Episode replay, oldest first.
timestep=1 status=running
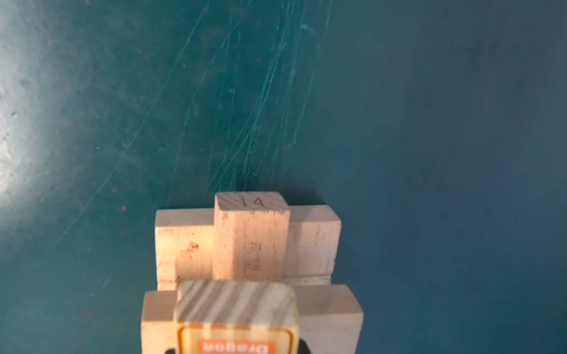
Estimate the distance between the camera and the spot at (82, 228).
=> 0.122 m
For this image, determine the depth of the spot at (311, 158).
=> 0.142 m
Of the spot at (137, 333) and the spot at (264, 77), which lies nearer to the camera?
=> the spot at (264, 77)
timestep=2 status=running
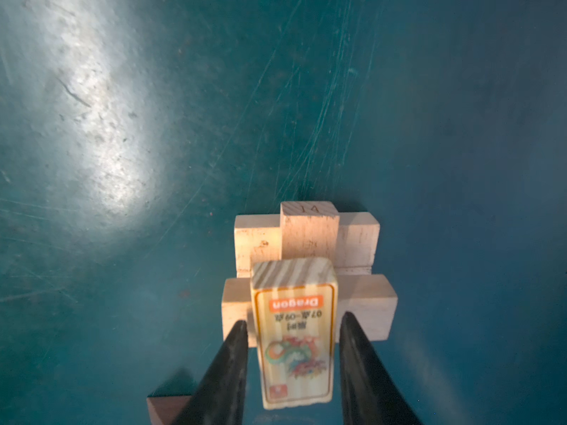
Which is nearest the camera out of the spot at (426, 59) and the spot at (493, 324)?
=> the spot at (426, 59)
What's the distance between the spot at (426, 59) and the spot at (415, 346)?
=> 0.183 m
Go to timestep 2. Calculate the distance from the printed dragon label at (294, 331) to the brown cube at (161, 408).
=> 0.158 m
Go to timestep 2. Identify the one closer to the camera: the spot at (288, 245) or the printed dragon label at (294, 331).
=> the printed dragon label at (294, 331)
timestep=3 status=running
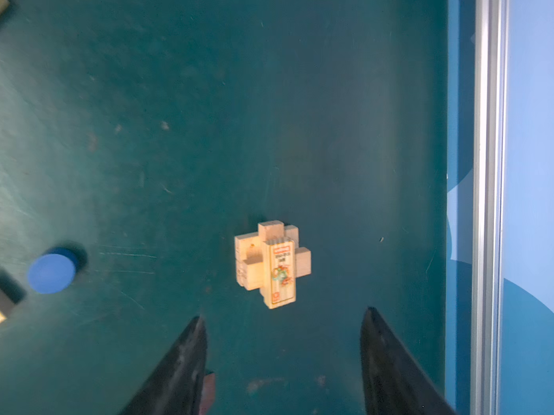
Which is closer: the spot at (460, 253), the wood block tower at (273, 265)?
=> the wood block tower at (273, 265)
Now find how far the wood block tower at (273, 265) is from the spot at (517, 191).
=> 0.411 m
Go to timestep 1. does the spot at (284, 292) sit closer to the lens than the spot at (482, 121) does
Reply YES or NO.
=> YES
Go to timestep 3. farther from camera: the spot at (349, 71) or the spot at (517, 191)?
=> the spot at (517, 191)
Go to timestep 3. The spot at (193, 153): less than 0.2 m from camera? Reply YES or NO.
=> NO
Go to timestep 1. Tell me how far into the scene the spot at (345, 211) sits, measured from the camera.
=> 0.156 m
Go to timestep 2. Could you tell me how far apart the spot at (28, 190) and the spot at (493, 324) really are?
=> 0.303 m
